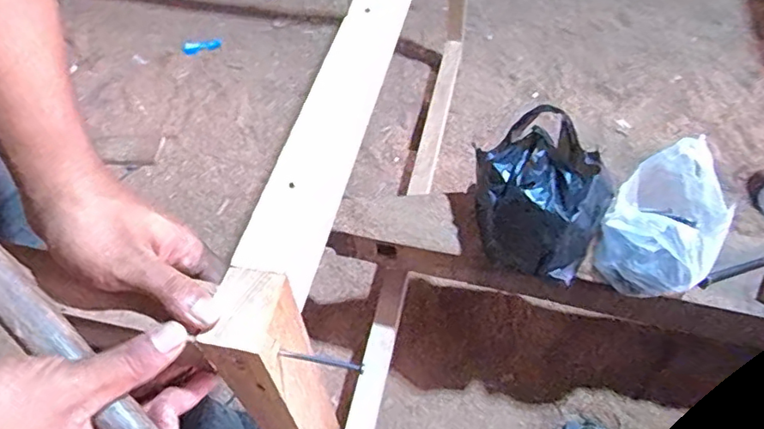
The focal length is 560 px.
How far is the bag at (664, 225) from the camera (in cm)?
70.5
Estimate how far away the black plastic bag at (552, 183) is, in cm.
76.0
